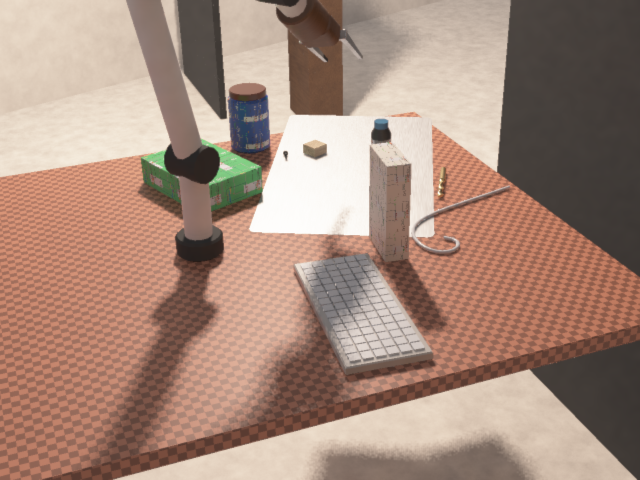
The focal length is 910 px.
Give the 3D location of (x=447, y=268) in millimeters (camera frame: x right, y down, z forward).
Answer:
(213, 48, 1517)

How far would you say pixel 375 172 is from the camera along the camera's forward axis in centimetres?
152.2

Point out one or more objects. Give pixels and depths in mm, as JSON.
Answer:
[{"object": "block", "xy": [314, 148], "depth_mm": 1925}, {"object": "jar", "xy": [249, 118], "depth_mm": 1915}]

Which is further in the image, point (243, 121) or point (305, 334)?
point (243, 121)

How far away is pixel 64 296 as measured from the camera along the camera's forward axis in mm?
1462

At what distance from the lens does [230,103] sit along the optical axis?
191.8 centimetres

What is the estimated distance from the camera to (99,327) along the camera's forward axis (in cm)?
138.2

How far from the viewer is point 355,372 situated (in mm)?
1266

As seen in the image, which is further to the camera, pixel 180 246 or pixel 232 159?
pixel 232 159

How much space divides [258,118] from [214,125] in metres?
2.082

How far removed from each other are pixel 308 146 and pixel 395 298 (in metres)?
0.616

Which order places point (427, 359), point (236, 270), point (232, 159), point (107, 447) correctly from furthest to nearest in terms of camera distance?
point (232, 159)
point (236, 270)
point (427, 359)
point (107, 447)

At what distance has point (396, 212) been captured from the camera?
149.7 centimetres

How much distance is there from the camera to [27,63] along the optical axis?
4133 millimetres

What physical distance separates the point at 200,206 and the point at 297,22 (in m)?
0.362

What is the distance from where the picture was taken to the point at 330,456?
2.107m

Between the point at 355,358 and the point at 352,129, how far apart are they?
35.53 inches

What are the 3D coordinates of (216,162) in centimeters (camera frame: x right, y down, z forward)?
(-17.1, -12.8, 150.2)
